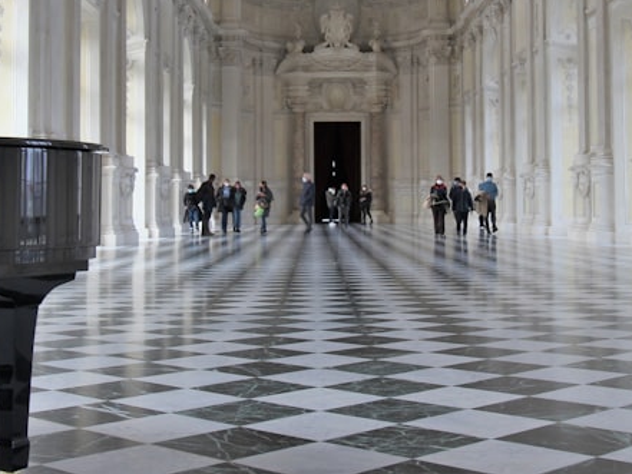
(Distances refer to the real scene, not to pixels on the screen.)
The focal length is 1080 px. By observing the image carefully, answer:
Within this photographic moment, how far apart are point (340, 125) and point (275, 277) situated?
2756 cm

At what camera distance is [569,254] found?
1419 cm

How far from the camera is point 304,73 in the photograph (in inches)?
1400

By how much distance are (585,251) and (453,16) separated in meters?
21.0

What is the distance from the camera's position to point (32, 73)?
43.1 ft

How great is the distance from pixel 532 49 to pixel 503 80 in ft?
11.2

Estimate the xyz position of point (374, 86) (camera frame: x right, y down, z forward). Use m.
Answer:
(1.97, -5.04, 35.76)

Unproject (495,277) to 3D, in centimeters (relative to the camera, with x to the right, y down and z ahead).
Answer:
(164, 36, 985)

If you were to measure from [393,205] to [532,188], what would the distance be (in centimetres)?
1315

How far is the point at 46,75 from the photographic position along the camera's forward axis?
44.7 ft

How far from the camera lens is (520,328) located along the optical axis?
19.2ft

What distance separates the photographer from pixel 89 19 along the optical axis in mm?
17093

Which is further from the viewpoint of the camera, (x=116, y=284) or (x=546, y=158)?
(x=546, y=158)

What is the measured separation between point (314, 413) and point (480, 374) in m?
0.98

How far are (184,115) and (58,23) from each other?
14.6 meters

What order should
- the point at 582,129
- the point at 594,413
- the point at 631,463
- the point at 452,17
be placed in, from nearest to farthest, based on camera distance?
the point at 631,463, the point at 594,413, the point at 582,129, the point at 452,17

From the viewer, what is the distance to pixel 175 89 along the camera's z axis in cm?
2572

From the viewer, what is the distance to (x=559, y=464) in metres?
2.79

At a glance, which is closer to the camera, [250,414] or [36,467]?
[36,467]

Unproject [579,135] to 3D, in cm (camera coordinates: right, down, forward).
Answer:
(477, -184, 1927)

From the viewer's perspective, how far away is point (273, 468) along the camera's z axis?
2.80 metres

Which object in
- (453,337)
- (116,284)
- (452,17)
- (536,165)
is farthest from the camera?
(452,17)
